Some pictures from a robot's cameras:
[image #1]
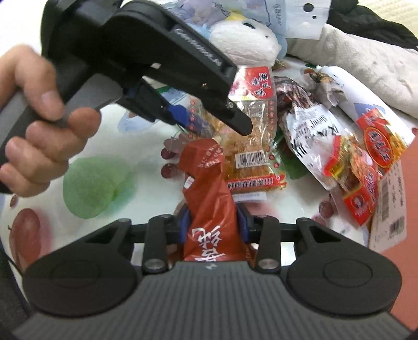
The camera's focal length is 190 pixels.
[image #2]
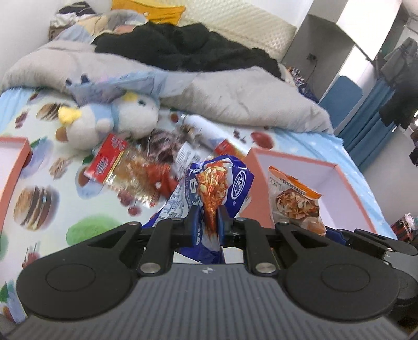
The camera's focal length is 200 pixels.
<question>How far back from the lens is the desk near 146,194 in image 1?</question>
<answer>Measured from the camera, the desk near 146,194 in image 1 is 7.1 inches away.</answer>
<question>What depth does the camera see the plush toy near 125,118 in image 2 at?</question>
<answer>From where the picture was taken, the plush toy near 125,118 in image 2 is about 15.0 inches away.</answer>
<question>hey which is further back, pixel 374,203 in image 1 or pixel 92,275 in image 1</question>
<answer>Comparing how far pixel 374,203 in image 1 and pixel 92,275 in image 1 are from the camera, the farther is pixel 374,203 in image 1.</answer>
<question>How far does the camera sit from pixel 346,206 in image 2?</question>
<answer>The picture puts pixel 346,206 in image 2 at a depth of 18.0 inches.</answer>
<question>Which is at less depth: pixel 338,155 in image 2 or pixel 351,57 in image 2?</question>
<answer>Of pixel 338,155 in image 2 and pixel 351,57 in image 2, nearest the camera position is pixel 338,155 in image 2.</answer>
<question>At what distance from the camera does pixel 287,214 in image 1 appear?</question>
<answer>Pixel 287,214 in image 1 sits 6.4 inches from the camera.</answer>
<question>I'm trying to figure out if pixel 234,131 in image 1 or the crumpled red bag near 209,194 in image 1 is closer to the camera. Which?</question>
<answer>Checking pixel 234,131 in image 1 against the crumpled red bag near 209,194 in image 1, the one with less depth is the crumpled red bag near 209,194 in image 1.</answer>
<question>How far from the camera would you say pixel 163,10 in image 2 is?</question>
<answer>Seen from the camera, pixel 163,10 in image 2 lies at a depth of 47.7 inches.</answer>
